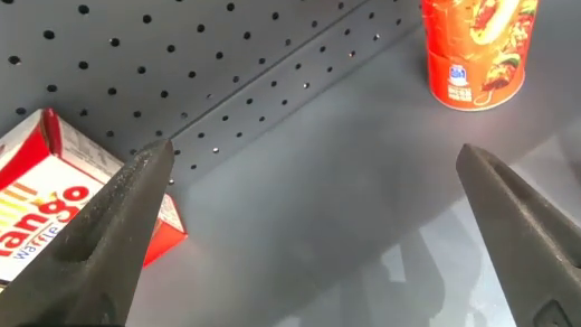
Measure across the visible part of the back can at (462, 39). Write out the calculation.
True size ≈ 6.6 cm
Opposite edges: (426, 39), (530, 39)
Apparent size = 530 - 426 = 104 px
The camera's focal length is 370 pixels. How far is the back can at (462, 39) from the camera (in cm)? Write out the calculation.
Depth = focal length × true size / apparent size = 370 × 6.6 / 104 = 23.5 cm
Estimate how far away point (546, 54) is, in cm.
28.2
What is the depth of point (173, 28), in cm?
23.8
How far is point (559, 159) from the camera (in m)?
0.24
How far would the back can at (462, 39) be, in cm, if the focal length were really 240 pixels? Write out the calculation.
Depth = focal length × true size / apparent size = 240 × 6.6 / 104 = 15.2 cm
